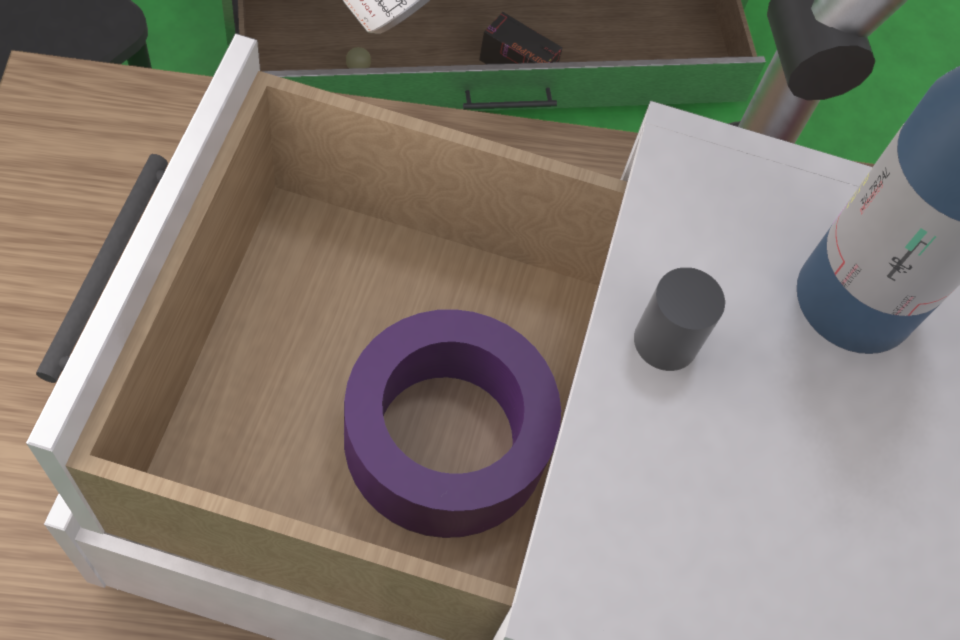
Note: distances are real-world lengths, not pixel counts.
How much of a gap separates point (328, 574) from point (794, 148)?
0.321 metres

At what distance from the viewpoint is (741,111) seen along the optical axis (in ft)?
6.729

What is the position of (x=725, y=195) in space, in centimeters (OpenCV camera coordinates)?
(12.4, -6.3, 58.6)

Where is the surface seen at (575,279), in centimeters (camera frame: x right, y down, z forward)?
(5.9, -2.5, 71.7)

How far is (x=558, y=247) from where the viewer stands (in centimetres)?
69.3

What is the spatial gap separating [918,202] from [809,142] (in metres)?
1.652

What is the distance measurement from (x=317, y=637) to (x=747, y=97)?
5.107 feet

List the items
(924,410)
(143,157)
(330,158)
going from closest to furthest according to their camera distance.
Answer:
(924,410) < (330,158) < (143,157)

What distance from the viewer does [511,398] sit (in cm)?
64.9

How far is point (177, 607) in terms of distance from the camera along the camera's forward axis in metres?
0.742

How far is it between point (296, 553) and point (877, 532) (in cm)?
26.4

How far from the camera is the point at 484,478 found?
1.972ft

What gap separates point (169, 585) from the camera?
0.690 m

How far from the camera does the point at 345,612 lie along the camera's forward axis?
65.3cm

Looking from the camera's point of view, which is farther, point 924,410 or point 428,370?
point 428,370

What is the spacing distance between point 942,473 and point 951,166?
0.162m

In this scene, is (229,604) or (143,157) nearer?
(229,604)

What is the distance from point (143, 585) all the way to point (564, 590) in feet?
1.099

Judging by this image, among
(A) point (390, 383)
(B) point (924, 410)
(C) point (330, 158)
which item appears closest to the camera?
(B) point (924, 410)

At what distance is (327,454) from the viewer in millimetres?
648

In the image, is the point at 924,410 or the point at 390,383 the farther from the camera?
the point at 390,383

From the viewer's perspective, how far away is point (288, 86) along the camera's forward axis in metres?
0.637

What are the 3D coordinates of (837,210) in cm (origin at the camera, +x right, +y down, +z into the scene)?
(18.1, -5.6, 58.9)
